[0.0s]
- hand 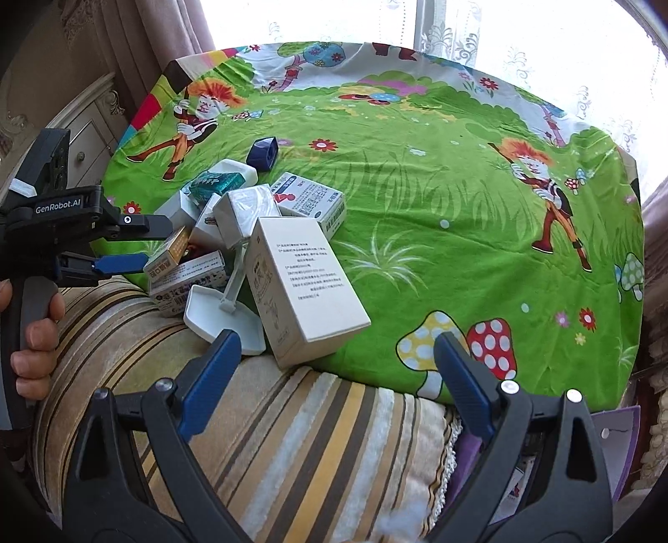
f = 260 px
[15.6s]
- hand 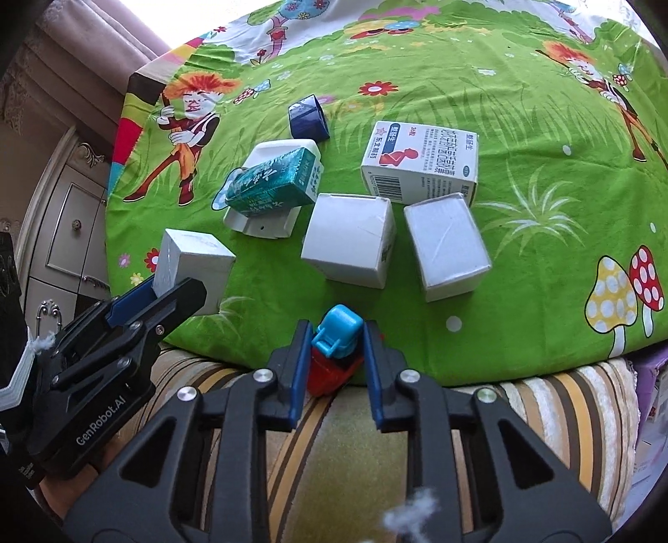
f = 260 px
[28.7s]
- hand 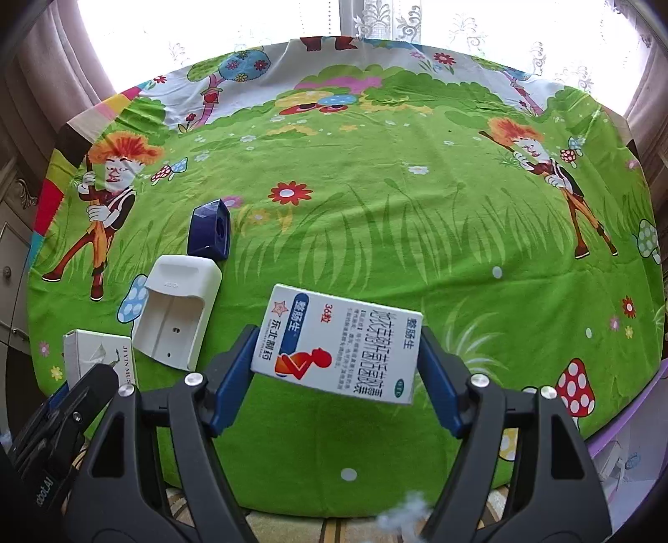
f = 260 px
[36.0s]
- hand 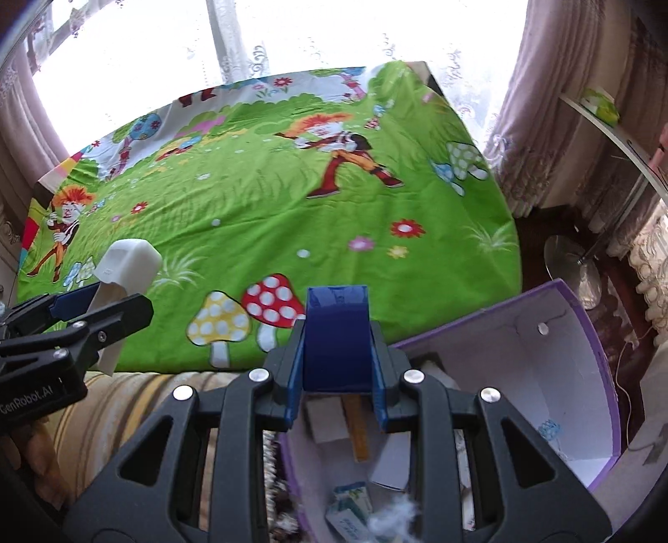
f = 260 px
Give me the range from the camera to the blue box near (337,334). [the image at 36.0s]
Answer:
102mm
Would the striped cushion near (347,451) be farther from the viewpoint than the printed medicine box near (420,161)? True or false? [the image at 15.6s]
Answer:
false
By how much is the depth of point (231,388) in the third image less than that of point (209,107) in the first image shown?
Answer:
313mm
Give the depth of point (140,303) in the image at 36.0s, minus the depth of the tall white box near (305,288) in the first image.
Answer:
-50mm
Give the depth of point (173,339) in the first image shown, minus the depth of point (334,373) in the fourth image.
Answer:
69mm
